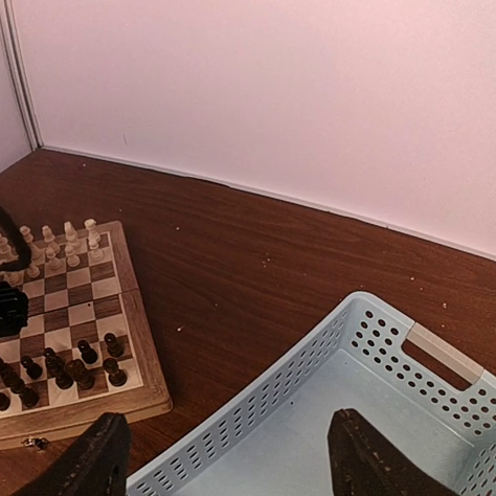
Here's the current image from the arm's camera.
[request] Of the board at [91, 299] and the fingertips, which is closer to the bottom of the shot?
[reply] The fingertips
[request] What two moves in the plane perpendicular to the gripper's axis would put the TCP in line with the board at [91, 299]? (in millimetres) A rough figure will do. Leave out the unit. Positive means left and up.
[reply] [153, -127]
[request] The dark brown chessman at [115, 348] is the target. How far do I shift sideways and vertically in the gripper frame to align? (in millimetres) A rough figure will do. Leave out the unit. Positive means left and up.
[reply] [107, -138]
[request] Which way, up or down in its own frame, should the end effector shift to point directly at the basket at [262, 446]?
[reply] down
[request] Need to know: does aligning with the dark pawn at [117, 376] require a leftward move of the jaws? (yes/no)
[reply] Yes
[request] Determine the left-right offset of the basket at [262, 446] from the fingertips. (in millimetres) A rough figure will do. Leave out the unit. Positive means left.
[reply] -32
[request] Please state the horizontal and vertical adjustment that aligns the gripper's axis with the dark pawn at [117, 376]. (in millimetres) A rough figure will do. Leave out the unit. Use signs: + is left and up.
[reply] [100, -147]
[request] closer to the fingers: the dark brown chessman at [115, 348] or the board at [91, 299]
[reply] dark brown chessman
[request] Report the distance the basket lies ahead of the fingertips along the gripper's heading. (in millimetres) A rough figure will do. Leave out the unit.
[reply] 121
